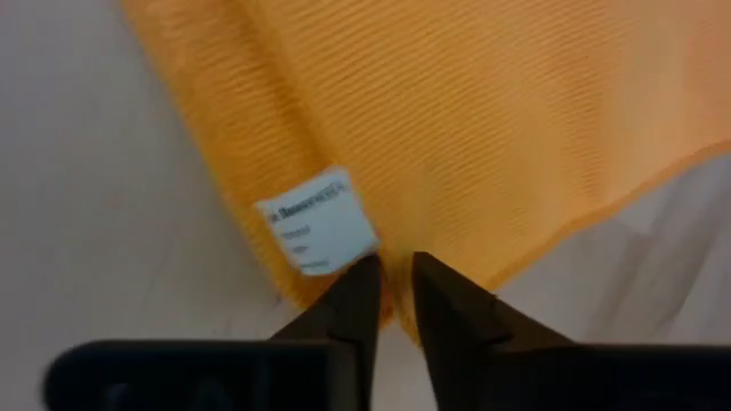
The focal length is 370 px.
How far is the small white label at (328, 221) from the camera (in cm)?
9.7
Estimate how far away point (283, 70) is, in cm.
8.9
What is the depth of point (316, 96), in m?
0.09
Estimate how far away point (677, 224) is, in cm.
16.7
